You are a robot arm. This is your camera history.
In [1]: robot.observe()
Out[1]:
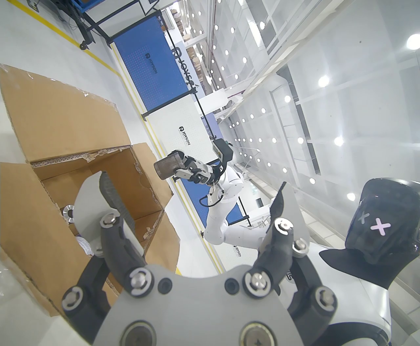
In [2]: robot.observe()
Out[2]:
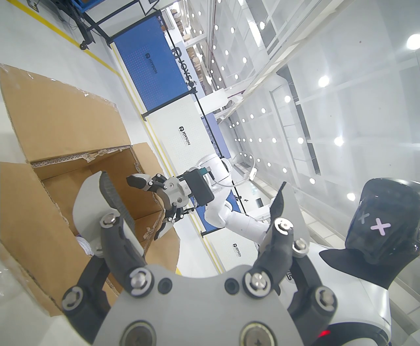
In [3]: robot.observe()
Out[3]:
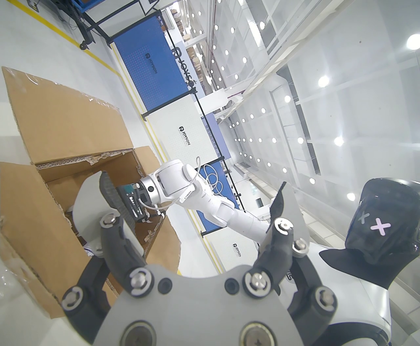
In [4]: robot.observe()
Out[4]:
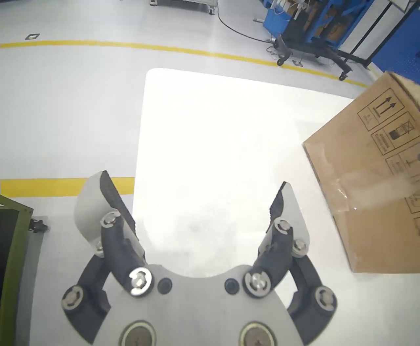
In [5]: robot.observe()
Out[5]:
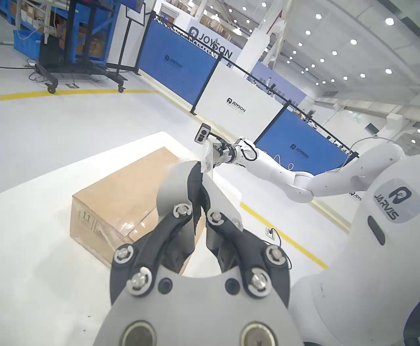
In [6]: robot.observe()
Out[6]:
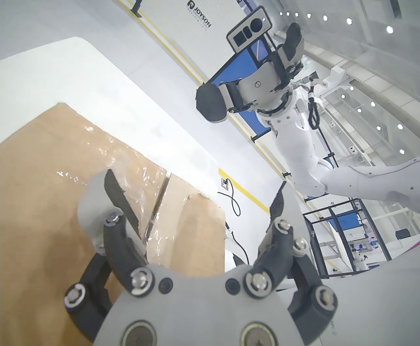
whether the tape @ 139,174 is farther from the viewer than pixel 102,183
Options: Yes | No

Yes

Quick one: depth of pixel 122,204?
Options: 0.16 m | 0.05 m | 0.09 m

0.09 m

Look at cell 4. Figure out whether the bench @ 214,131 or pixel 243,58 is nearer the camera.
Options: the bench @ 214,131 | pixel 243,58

the bench @ 214,131

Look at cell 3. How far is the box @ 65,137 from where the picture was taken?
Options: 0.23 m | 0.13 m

0.23 m

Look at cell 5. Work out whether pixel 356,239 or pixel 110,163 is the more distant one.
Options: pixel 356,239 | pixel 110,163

pixel 110,163

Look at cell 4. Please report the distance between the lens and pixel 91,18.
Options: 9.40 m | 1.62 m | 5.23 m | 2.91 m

1.62 m

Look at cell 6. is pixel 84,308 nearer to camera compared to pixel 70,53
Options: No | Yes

Yes

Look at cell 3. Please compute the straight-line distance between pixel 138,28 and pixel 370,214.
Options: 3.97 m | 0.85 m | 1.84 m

3.97 m

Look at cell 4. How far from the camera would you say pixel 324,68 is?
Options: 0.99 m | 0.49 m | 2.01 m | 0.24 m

2.01 m

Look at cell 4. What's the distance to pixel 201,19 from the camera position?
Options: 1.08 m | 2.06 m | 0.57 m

2.06 m

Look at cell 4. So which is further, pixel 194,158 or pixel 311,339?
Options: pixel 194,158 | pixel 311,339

pixel 194,158

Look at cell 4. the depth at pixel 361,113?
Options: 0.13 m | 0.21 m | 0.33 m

0.21 m

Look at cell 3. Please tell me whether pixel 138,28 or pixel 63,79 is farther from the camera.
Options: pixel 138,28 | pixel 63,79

pixel 138,28

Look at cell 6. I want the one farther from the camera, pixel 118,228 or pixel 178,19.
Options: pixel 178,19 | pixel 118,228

pixel 178,19

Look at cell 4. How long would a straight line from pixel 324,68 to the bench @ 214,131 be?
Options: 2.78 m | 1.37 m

2.78 m

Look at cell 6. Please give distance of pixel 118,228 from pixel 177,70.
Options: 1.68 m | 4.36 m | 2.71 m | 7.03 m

2.71 m

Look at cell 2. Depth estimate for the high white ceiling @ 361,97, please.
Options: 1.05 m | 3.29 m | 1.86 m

3.29 m

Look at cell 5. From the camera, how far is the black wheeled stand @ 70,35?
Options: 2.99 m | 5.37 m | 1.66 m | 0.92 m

1.66 m

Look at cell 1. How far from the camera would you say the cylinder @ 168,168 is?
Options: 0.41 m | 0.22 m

0.41 m

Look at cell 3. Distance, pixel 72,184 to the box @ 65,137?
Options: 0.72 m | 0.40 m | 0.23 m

0.23 m

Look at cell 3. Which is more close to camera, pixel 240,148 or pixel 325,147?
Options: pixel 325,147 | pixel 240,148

pixel 325,147

